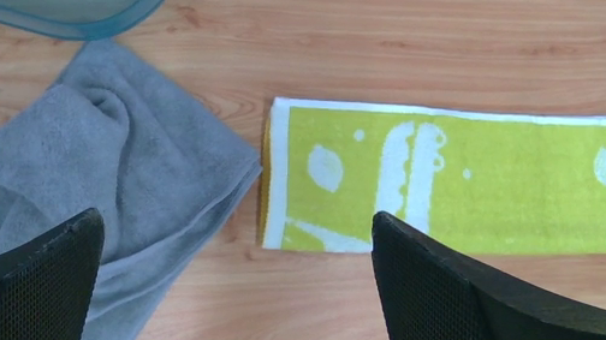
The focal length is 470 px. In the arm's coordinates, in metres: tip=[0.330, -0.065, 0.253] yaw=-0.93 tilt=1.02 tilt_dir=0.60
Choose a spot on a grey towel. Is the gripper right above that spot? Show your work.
Grey towel: pixel (116, 141)
Where the gripper would land: (219, 230)
Offset right in the picture ≈ -0.073 m
Offset up in the picture ≈ 0.061 m
Picture right, in the arm's axes = (cos(yaw), sin(yaw)) = (cos(-0.93), sin(-0.93)) = (0.598, -0.802)
Picture up, in the arm's axes = (-sin(yaw), cos(yaw)) = (0.802, 0.598)
Move = offset right × picture right + offset up × picture up = -0.073 × (0.598, -0.802) + 0.061 × (0.802, 0.598) = (0.005, 0.095) m
New position = tip + move = (0.330, -0.065) + (0.005, 0.095) = (0.335, 0.030) m
Length of the move = √(0.005² + 0.095²) = 0.095 m
Lined up (within 0.02 m)? 0.095 ≥ 0.02, so no
